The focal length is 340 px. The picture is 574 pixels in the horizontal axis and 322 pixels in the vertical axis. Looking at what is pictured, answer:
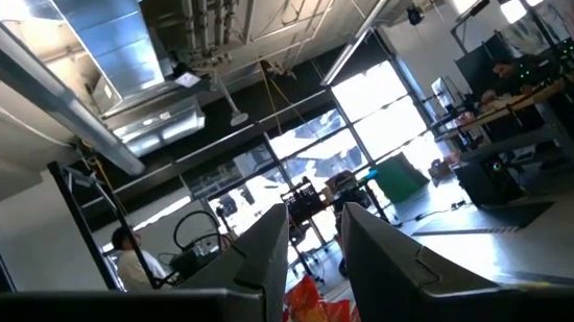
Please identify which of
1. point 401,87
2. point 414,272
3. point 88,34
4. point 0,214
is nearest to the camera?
point 414,272

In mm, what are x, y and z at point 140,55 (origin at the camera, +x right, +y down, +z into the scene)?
(-1163, -837, 2706)

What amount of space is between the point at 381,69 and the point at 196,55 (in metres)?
2.730

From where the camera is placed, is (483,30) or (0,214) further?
(483,30)

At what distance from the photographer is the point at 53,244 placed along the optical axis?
3.018 m

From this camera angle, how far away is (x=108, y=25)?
7.496ft

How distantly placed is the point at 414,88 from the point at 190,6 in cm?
312.2

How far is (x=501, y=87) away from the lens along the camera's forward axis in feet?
9.940

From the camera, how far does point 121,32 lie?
2.393 meters

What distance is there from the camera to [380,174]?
4195 mm

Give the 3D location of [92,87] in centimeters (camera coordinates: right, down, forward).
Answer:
(-192.8, -73.4, 337.2)

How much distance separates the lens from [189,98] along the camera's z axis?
4055 mm

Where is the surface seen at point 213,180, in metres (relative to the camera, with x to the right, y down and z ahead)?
(-0.996, 0.271, 4.612)

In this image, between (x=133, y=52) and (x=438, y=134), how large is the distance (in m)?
3.517

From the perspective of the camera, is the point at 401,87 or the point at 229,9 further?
the point at 401,87

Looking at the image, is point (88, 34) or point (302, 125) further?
point (302, 125)

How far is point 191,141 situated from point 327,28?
2.381 meters

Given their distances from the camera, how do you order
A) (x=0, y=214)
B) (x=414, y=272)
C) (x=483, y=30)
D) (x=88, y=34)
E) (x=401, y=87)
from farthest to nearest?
(x=401, y=87)
(x=483, y=30)
(x=0, y=214)
(x=88, y=34)
(x=414, y=272)

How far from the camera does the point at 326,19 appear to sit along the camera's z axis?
4.297m

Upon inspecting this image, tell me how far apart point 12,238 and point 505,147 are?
4.509 meters

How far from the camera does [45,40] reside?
8.621 feet

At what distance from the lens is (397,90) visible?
194.64 inches

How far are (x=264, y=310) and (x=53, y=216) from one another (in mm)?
3727
